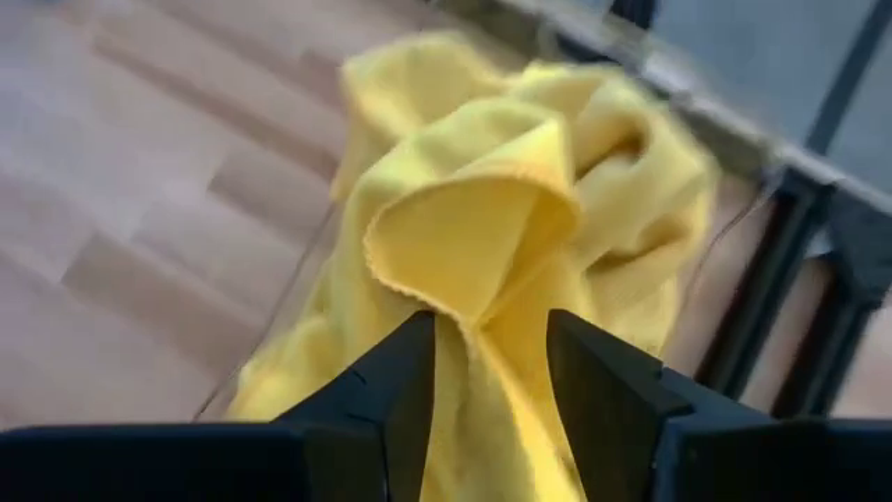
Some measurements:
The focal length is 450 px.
To line the gripper up with the yellow cloth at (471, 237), it should move 6 mm to the left and 11 mm up.
The camera is separated from the yellow cloth by 140 mm.
